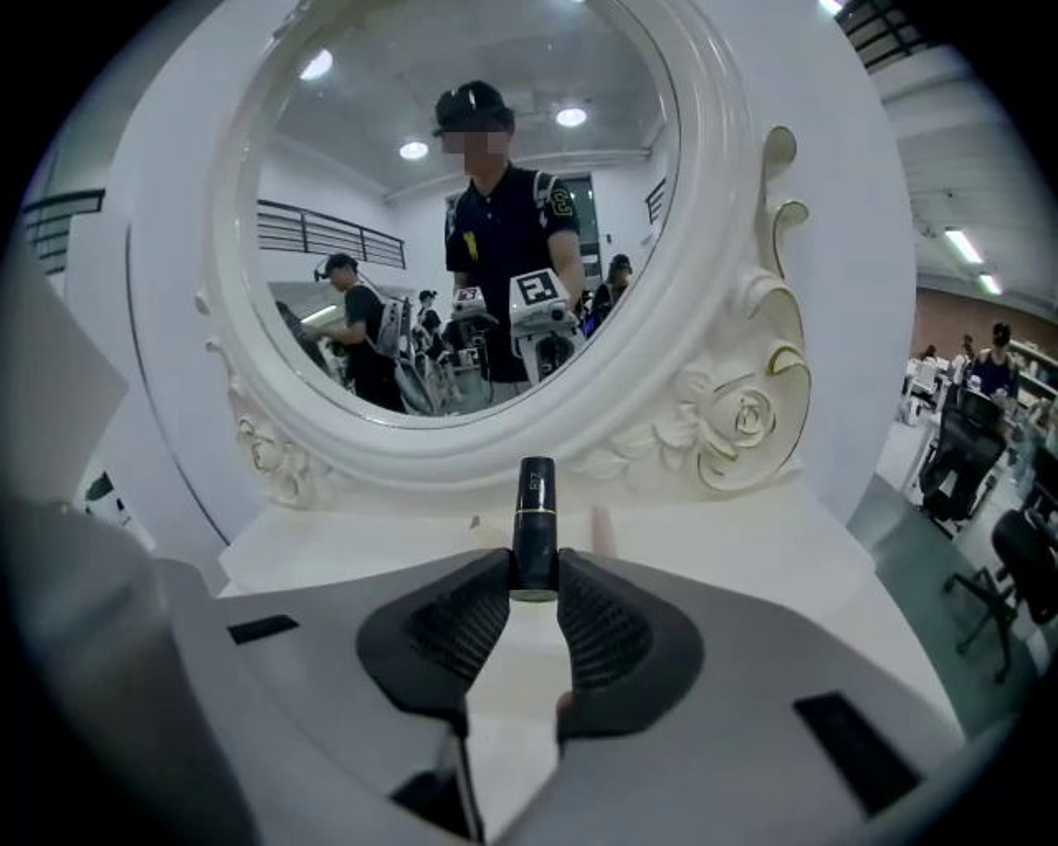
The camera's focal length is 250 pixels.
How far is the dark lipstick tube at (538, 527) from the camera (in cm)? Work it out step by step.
Physical size: about 2.0 cm
Edges: (514, 527), (556, 527)
Apparent size = 556 - 514 = 42 px
Distance from the camera = focal length * physical size / apparent size = 250 * 2.0 / 42 = 11.9 cm
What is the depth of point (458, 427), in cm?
21.4
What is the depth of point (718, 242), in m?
0.124
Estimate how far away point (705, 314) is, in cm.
14.4
